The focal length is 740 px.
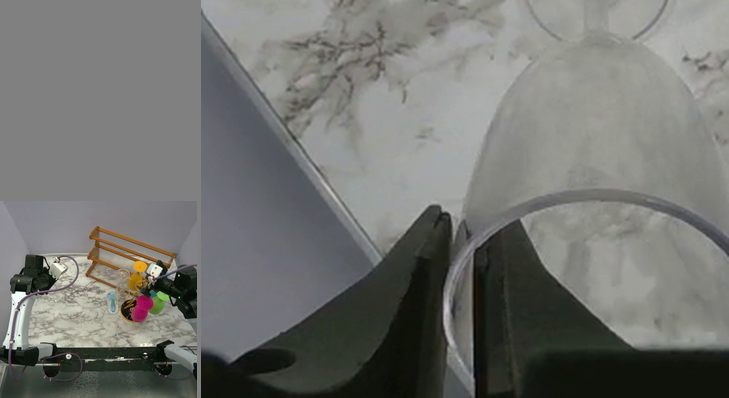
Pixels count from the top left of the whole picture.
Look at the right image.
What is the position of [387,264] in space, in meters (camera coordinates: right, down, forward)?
(-0.011, 0.010, 0.112)

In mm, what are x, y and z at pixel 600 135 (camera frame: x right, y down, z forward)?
(27, -13, 147)

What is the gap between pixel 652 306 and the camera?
15.6 cm

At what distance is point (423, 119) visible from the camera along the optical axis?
1.533 feet

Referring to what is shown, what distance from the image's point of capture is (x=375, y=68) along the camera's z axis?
0.469m

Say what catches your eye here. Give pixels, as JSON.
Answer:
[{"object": "wine glass", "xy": [600, 159]}]

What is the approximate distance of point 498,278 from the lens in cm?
10.4

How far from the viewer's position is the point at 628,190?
128 mm

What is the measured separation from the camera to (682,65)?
38.9cm

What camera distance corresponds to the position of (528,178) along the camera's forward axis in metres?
0.135

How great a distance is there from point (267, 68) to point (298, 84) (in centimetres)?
2.6

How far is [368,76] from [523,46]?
108 mm

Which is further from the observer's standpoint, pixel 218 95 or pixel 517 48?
pixel 218 95

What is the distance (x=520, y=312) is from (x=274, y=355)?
2.9 centimetres

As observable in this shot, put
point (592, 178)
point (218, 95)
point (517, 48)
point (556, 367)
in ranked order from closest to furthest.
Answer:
point (556, 367) < point (592, 178) < point (517, 48) < point (218, 95)

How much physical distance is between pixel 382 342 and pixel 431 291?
0.018 m

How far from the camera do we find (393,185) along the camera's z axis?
0.494 metres

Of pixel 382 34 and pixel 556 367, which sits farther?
pixel 382 34
